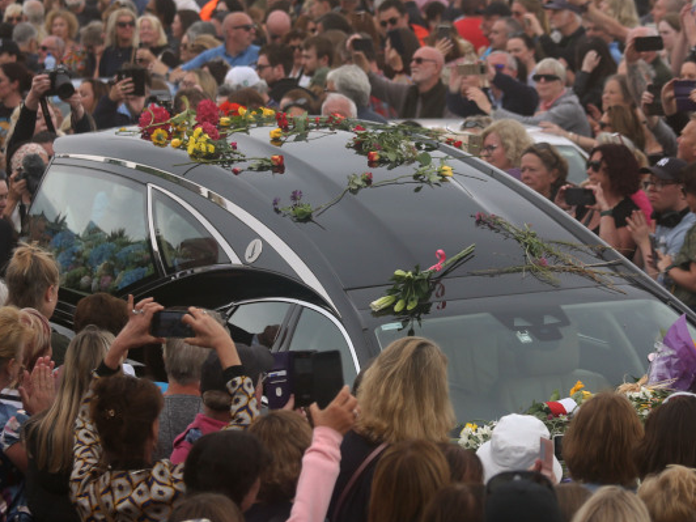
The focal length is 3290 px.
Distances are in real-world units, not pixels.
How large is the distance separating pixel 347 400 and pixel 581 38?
17.7 meters

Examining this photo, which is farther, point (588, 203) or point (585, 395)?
point (588, 203)

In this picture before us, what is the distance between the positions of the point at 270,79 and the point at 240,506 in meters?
17.8

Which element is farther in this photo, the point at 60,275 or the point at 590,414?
the point at 60,275

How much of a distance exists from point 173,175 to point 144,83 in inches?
282

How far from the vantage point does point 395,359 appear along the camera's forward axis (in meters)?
10.9

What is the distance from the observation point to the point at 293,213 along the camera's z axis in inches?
581

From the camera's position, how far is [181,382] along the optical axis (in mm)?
12072

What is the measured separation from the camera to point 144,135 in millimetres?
17476

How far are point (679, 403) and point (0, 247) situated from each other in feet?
27.0

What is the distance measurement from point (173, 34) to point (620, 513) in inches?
1083

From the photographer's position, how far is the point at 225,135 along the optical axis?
16.8 m

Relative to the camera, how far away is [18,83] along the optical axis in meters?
25.2

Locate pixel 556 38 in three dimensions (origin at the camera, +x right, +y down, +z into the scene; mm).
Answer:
(1999, -2131, 31488)

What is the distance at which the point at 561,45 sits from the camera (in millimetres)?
31081

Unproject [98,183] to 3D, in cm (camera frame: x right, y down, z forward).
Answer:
(-130, -40, 1725)

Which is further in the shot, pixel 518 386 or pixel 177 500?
pixel 518 386

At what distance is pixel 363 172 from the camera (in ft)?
50.8

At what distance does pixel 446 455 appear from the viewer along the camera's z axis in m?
9.46

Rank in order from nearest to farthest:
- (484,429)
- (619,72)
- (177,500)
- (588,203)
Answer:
(177,500) → (484,429) → (588,203) → (619,72)

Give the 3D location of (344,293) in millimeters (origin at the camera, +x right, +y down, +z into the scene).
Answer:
(-14, 136, 13723)

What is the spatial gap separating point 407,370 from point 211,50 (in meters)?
18.2

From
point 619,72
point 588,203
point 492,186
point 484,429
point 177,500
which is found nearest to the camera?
point 177,500
